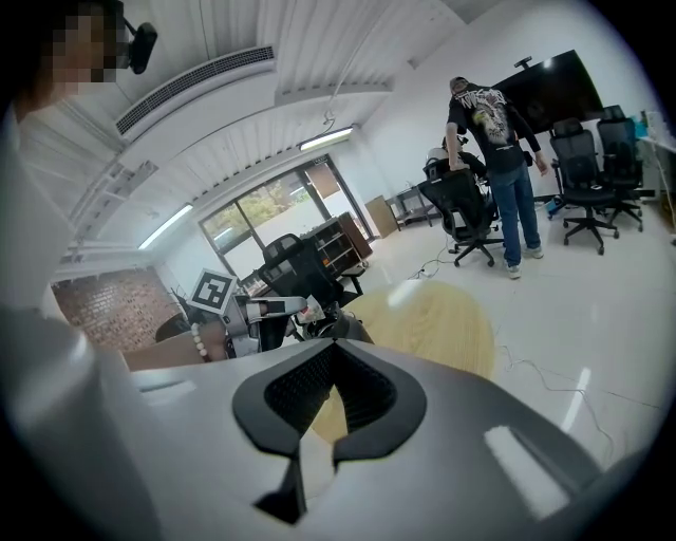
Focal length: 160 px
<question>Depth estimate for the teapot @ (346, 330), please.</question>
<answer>Roughly 29.7 centimetres</answer>
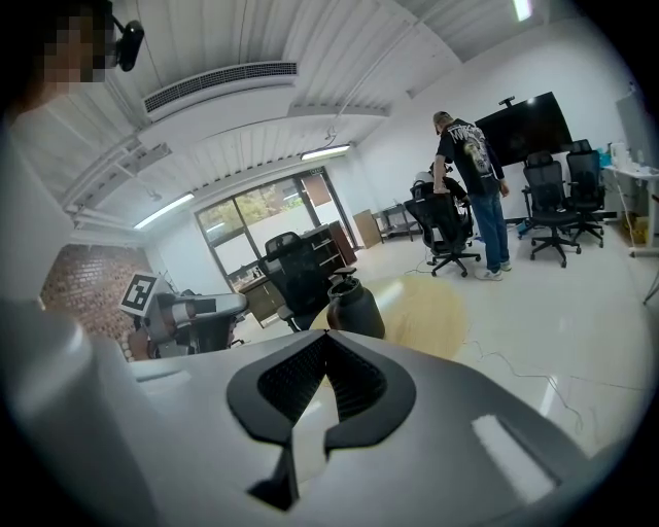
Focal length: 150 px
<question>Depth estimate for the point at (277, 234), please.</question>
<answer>Roughly 368.5 centimetres</answer>
